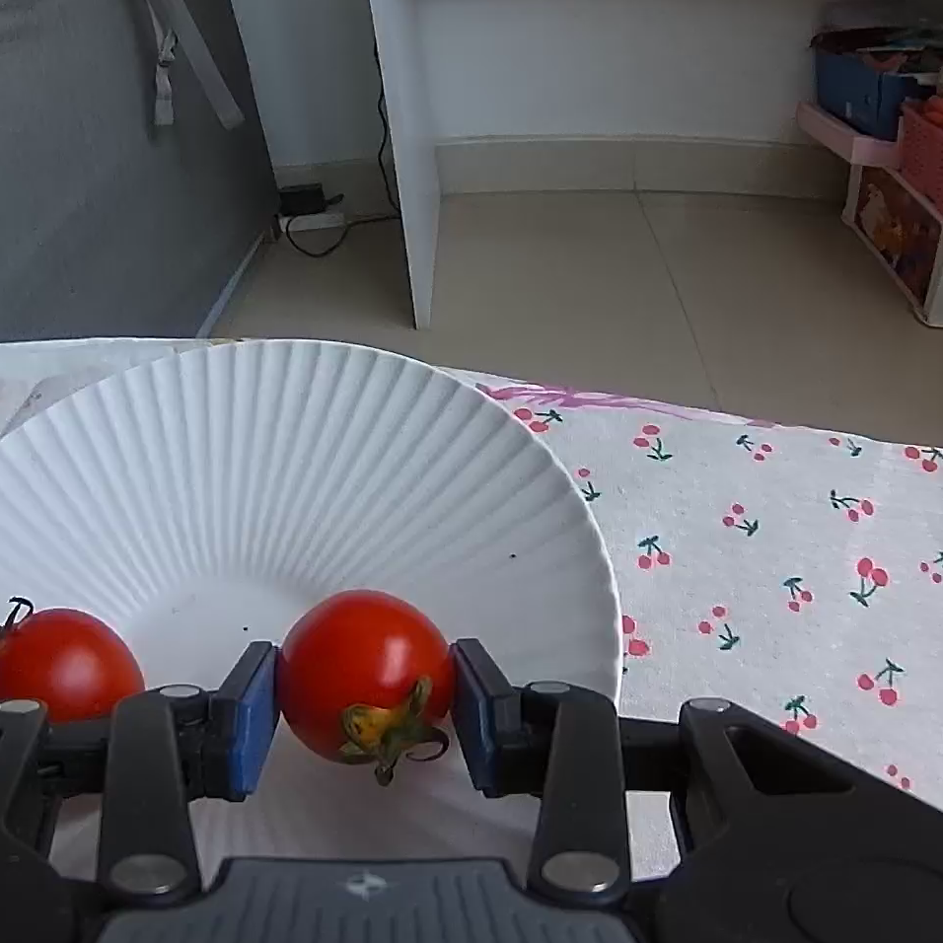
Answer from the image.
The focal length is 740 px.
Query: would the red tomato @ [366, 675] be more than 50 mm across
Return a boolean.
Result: False
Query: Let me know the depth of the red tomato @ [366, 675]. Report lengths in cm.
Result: 13.0
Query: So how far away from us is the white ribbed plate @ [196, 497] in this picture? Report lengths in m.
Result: 0.232
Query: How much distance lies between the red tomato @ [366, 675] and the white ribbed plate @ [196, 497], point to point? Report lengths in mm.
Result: 119
